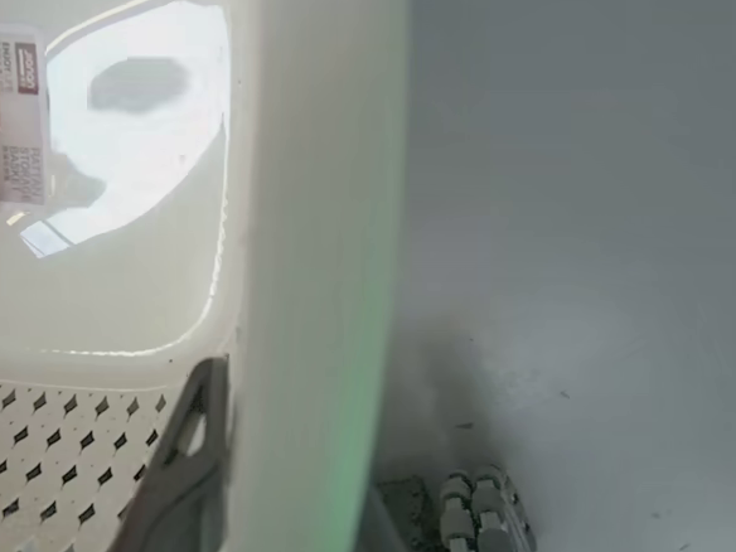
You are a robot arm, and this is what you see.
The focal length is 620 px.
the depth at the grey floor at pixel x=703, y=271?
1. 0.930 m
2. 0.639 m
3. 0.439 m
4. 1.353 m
3. 0.439 m
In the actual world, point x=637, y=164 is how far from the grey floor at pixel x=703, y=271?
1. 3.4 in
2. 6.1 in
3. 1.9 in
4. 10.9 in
1. 3.4 in
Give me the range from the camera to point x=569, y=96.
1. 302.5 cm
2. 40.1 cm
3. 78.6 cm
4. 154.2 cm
2. 40.1 cm
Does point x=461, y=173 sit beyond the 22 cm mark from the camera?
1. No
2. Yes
2. Yes
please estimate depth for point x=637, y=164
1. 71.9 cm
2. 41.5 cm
2. 41.5 cm
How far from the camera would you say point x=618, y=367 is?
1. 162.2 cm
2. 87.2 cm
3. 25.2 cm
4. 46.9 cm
4. 46.9 cm
